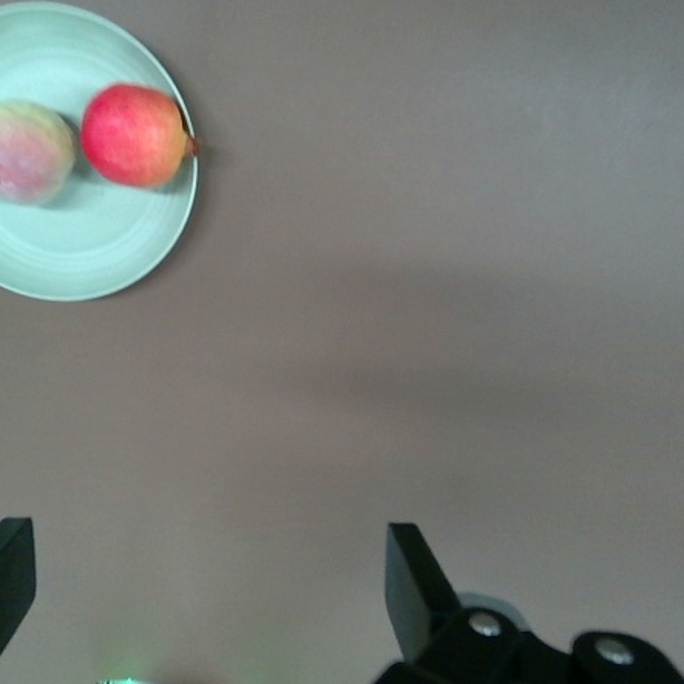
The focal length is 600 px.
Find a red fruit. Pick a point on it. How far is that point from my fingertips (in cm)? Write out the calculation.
Where the fingertips would meet: at (216, 533), depth ≈ 16.4 cm
Red fruit: at (133, 135), depth ≈ 41.8 cm
Forward = object depth − fingertip depth = 41.8 − 16.4 = 25.4 cm
Right of the fingertips ≈ -7.5 cm
Down from the fingertips ≈ -18.7 cm
Straight-line distance = √(forward² + right² + down²) = √(25.4² + (-7.5)² + (-18.7)²) = 32.4 cm
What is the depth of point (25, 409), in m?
0.557
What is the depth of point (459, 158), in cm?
49.9
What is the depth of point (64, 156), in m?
0.443
